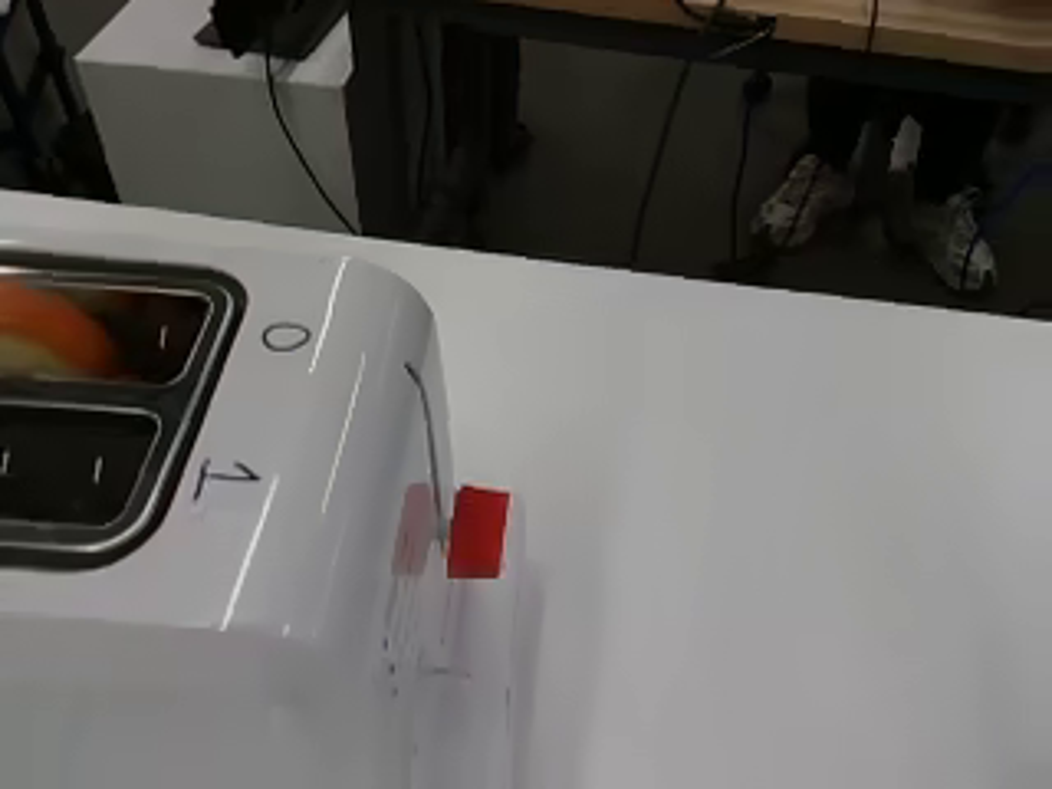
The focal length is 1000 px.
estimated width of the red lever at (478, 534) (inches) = 0.7
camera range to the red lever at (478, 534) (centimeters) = 30.6
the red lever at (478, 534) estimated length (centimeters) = 2.7
